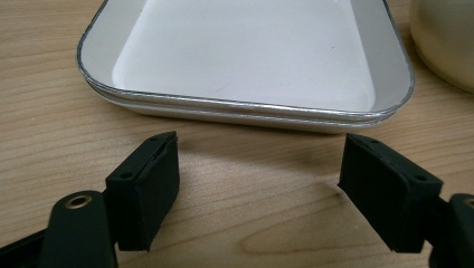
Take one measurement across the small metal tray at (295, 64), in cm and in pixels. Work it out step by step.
Actual span ~ 14.6 cm
Edge pixels: (79, 66), (409, 66)
Apparent span = 409 - 79 = 330 px
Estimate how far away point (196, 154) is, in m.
0.112
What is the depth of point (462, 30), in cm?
11.5
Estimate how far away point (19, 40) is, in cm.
14.2
